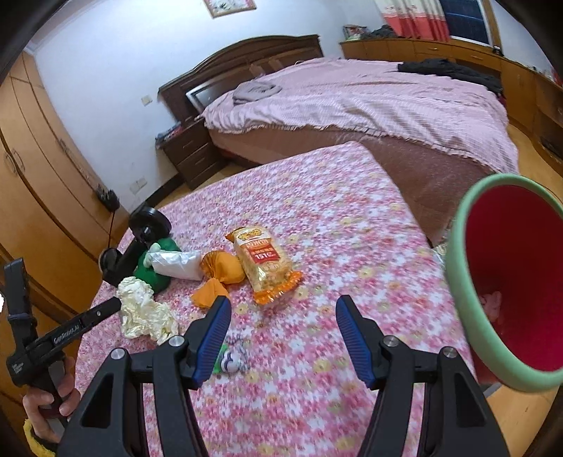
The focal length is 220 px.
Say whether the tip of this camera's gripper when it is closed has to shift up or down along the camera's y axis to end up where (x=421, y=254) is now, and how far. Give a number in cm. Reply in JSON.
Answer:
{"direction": "up", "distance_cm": 2.7}

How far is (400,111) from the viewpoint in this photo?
490mm

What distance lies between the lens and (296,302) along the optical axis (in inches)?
7.42

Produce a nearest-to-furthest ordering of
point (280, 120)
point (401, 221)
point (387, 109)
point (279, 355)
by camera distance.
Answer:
point (279, 355) → point (401, 221) → point (387, 109) → point (280, 120)

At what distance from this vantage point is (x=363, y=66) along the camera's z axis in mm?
1251

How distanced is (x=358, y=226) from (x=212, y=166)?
1.803m

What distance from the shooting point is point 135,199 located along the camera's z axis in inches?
68.54

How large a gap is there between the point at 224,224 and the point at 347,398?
0.262m

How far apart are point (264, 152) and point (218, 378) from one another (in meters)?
1.169

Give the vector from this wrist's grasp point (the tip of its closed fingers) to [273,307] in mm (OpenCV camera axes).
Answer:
(-10, 21, 63)

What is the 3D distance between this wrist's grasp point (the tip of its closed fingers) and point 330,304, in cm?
6.2

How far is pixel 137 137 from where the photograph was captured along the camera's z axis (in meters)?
1.474

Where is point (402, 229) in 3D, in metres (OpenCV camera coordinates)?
(0.119, -0.015, 0.191)

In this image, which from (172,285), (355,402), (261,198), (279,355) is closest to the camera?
(355,402)

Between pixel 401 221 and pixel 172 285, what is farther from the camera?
pixel 172 285

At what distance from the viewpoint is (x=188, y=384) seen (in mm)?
60

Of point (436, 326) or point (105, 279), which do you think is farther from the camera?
point (105, 279)

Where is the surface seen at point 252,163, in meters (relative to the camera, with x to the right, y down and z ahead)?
(-0.205, -0.552, 1.394)

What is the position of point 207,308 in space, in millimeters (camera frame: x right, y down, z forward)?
(-81, 69, 215)

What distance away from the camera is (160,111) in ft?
4.875

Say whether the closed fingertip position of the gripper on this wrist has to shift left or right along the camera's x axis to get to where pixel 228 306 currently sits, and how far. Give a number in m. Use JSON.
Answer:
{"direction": "left", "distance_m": 0.031}

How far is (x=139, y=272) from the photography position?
0.267 m

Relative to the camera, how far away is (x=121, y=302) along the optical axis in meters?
0.201

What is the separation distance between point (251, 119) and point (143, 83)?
1345mm

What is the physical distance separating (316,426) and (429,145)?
617mm

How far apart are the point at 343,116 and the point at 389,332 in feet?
2.409

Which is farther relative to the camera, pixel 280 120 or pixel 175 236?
pixel 280 120
